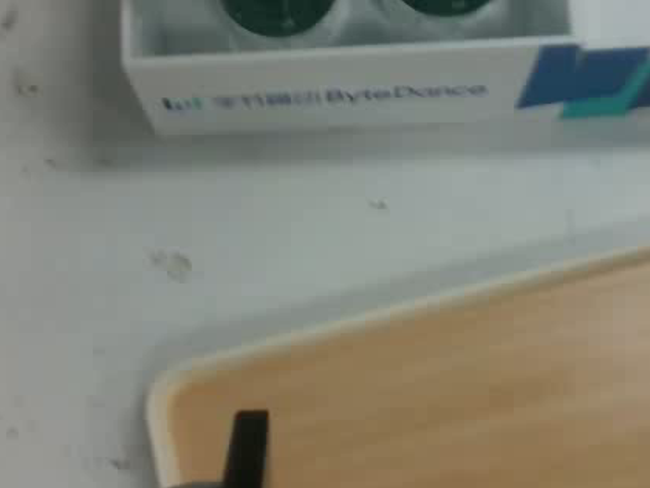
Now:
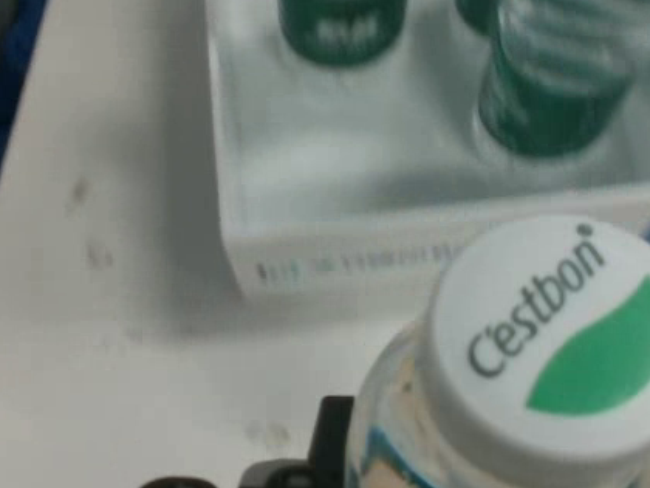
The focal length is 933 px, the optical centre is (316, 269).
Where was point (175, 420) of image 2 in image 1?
[87, 241]
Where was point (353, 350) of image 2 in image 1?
[255, 188]
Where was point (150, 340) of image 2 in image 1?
[68, 167]
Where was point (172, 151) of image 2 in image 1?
out of view
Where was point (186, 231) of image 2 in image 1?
[107, 69]
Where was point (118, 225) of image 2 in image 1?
[43, 59]
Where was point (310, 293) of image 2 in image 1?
[218, 132]
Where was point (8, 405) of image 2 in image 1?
out of view
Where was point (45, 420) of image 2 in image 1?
out of view
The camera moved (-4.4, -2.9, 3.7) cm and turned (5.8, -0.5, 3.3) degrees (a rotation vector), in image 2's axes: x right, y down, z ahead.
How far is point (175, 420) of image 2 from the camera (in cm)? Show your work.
In image 1: (87, 241)
Lens distortion: small
Corrected for the turn = (87, 241) rotated by (-5.8, 0.5, -3.3) degrees = (96, 349)
Shift in x = 96 - 175 = -79 px
Pixels from centre = 96 - 316 = -220 px
Depth = (focal length * move right - pixels from centre * move ahead) / shift = (933 * (-4.4) - (-220) * 3.7) / (-79) = (-4105.2 - (-814)) / (-79) = -3291.2 / (-79) = 41.7 cm
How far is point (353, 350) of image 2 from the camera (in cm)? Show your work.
In image 1: (255, 188)
Lens distortion: small
Corrected for the turn = (255, 188) rotated by (-5.8, 0.5, -3.3) degrees = (262, 286)
Shift in x = 262 - 353 = -91 px
Pixels from centre = 262 - 316 = -54 px
Depth = (focal length * move right - pixels from centre * move ahead) / shift = (933 * (-4.4) - (-54) * 3.7) / (-91) = (-4105.2 - (-199.8)) / (-91) = -3905.4 / (-91) = 42.9 cm
